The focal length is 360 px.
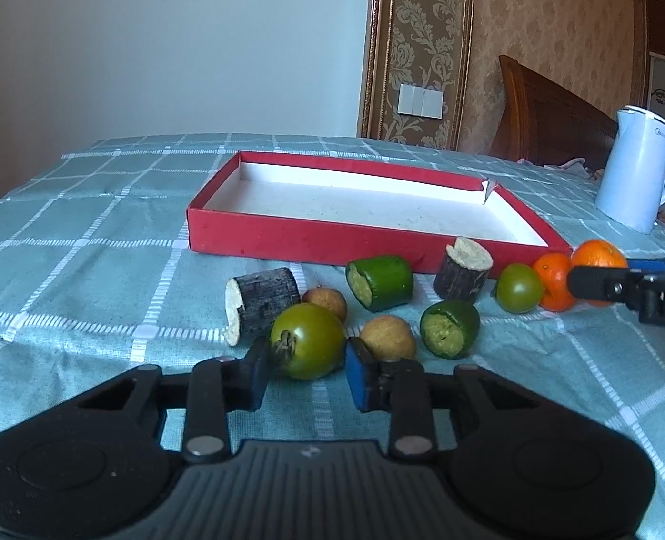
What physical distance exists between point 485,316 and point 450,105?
1020mm

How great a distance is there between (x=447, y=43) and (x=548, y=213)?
0.763 m

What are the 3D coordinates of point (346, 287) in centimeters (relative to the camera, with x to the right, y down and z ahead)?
(0.9, 1.1, 23.4)

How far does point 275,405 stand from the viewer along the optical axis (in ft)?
0.474

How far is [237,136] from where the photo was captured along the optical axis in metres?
0.636

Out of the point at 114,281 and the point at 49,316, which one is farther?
the point at 114,281

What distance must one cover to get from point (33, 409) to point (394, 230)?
0.234 m

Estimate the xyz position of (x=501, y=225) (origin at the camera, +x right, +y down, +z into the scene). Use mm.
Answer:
(195, -49, 373)

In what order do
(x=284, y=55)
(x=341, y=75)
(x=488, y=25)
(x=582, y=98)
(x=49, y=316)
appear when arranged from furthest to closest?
(x=582, y=98), (x=488, y=25), (x=341, y=75), (x=284, y=55), (x=49, y=316)

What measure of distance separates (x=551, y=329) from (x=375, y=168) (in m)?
0.270

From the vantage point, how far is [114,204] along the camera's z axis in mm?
308

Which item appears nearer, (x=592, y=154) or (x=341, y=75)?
(x=341, y=75)

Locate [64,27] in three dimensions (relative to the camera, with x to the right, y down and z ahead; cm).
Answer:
(-63.1, -57.8, 50.8)

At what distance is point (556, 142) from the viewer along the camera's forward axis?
1293mm

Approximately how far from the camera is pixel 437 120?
1029 millimetres

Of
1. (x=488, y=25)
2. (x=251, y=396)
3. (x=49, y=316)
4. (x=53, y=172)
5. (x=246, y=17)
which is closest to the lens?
(x=251, y=396)

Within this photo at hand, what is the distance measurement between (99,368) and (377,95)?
0.943 meters

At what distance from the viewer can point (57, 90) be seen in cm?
58.3

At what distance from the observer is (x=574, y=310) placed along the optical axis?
234 millimetres

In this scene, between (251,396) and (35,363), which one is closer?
(251,396)

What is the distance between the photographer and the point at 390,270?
0.203 metres

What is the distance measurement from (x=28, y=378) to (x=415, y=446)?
17.7cm

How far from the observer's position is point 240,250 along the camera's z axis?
0.799ft
